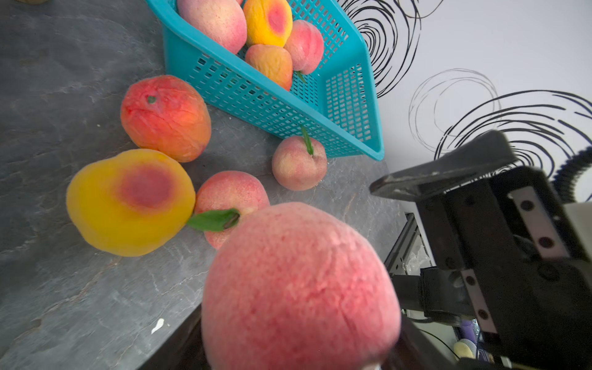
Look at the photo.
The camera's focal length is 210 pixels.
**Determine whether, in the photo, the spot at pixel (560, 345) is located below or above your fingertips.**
below

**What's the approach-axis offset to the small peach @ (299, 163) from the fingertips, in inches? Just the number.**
7.4

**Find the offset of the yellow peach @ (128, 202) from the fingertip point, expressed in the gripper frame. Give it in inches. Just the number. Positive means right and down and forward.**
(-4.2, -0.8, +2.1)

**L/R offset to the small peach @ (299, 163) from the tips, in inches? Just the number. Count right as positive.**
+0.3

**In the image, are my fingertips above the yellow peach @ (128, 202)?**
no

